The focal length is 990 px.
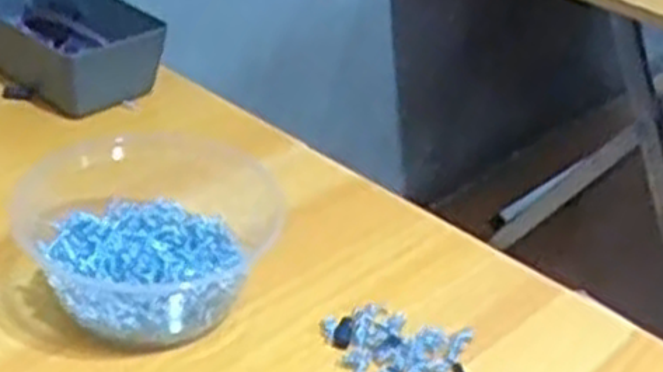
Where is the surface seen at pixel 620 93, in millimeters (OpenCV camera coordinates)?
(332, -107, 1153)

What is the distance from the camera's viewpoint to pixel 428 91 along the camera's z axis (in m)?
1.310

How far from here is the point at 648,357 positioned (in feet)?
1.742

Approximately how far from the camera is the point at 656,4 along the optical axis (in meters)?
0.935

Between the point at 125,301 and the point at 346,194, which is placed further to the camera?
the point at 346,194

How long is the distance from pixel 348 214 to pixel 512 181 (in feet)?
2.626

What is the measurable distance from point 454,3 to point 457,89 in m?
0.154

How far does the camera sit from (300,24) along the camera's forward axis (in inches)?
42.93

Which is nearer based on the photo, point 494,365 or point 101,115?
point 494,365

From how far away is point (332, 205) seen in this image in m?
0.621

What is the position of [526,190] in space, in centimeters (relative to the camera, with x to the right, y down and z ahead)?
(26.2, 0.6, 134.6)

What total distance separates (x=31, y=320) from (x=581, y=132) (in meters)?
0.895

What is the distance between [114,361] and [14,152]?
20.5 cm

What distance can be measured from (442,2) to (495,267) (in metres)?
0.641

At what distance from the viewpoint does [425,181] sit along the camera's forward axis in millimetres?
1432

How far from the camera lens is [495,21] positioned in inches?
45.50

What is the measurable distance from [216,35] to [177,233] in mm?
484

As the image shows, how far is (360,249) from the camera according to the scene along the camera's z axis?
596mm

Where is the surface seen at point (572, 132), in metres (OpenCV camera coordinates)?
(0.304, -0.067, 1.261)

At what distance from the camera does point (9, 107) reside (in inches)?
26.77

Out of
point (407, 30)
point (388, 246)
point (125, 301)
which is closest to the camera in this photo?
point (125, 301)

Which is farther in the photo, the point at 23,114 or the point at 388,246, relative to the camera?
the point at 23,114

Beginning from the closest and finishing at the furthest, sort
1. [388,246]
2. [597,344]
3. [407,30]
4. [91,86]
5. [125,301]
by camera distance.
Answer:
1. [125,301]
2. [597,344]
3. [388,246]
4. [91,86]
5. [407,30]
